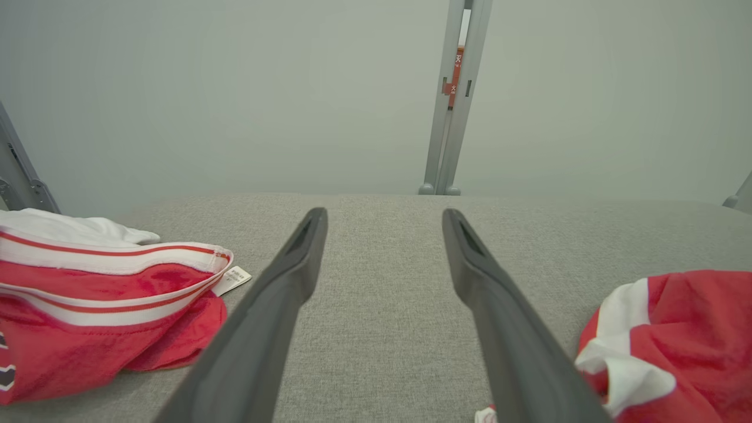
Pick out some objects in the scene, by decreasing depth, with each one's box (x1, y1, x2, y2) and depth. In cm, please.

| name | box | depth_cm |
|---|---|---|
| metal frame post | [418, 0, 465, 194] | 57.4 |
| metal frame post | [436, 0, 492, 195] | 55.5 |

